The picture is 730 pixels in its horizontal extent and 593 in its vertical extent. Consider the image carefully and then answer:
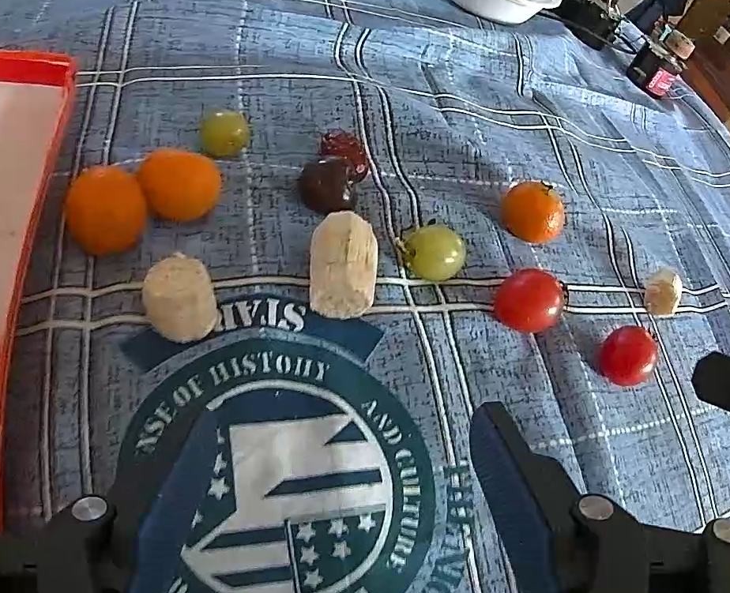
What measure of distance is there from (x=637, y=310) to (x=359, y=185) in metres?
0.187

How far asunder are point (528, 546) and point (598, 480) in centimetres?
15.5

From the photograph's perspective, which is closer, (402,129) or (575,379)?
(575,379)

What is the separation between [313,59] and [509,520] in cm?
30.1

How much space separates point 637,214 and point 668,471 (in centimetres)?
19.6

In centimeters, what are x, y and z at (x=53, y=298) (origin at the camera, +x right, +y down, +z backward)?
(-12.4, 0.1, -16.6)

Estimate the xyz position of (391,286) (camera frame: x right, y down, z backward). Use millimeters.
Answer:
(12, -5, -222)

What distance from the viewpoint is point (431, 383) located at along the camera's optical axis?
202 millimetres

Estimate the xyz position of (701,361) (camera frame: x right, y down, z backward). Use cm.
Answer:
(12.4, 2.4, -14.7)

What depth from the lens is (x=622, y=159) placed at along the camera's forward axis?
0.359 m

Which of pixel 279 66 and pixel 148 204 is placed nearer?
pixel 148 204

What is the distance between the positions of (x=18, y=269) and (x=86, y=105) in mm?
130

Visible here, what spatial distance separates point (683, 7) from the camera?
2.282 metres

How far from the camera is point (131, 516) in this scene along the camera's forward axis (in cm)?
7.1

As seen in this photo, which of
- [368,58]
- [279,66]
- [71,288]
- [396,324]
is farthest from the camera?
[368,58]

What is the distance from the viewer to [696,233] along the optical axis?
0.351m

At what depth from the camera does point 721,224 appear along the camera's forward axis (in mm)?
383

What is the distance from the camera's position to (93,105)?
0.731ft

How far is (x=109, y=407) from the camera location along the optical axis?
15.5 cm

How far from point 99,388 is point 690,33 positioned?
389.2 centimetres

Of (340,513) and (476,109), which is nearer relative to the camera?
(340,513)

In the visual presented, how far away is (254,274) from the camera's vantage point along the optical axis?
0.661ft

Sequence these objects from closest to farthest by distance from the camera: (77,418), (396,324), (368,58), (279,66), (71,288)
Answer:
(77,418)
(71,288)
(396,324)
(279,66)
(368,58)
